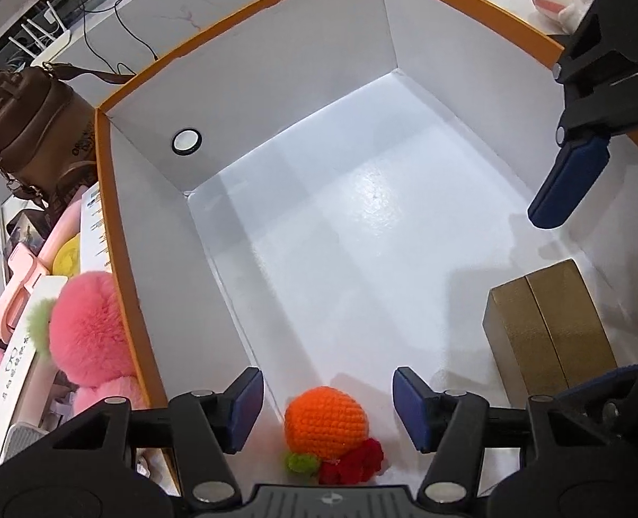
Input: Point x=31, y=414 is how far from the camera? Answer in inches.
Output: 8.3
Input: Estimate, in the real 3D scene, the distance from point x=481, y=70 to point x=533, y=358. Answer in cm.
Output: 16.2
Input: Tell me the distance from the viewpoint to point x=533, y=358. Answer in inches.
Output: 5.3
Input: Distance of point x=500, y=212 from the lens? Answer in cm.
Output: 22.8
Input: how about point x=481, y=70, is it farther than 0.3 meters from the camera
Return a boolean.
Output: False
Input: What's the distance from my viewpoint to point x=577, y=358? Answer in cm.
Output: 12.8
